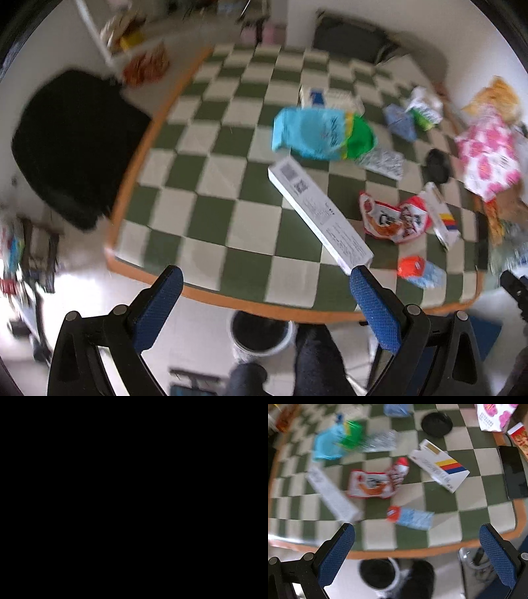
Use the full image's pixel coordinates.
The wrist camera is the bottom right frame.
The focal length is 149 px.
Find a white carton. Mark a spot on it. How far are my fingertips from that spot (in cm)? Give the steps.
Where the fingertips would meet: pixel (419, 521), depth ≈ 12.9 cm
White carton: pixel (439, 469), depth ≈ 36.1 cm
Forward = object depth - fingertip depth = 36.1 - 12.9 = 23.2 cm
Right of the fingertips ≈ 5.1 cm
Down from the fingertips ≈ -6.6 cm
Distance = sqrt(forward^2 + right^2 + down^2) = sqrt(23.2^2 + 5.1^2 + (-6.6)^2) = 24.7 cm
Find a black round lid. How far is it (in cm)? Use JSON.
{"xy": [437, 424], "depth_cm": 40.4}
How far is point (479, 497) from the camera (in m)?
0.334
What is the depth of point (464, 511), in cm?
32.6
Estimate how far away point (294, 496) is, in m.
0.361
